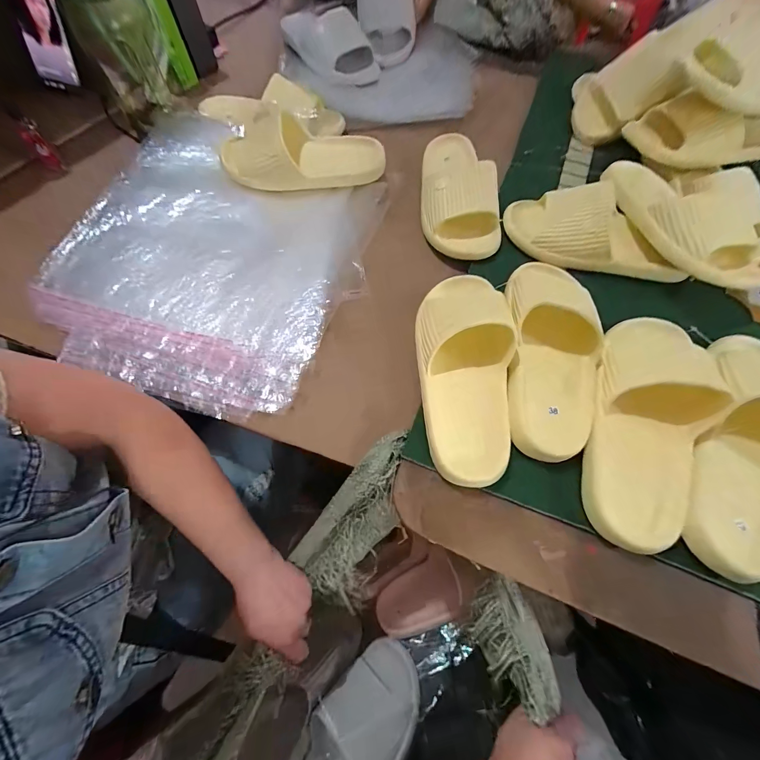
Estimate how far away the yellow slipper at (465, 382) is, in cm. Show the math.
Edges: (465, 274), (465, 487)
True size across the view ≈ 22.6 cm
Apparent size = 487 - 274 = 213 px
Focal length ≈ 340 px
Depth = focal length × true size / apparent size = 340 × 22.6 / 213 = 36.1 cm
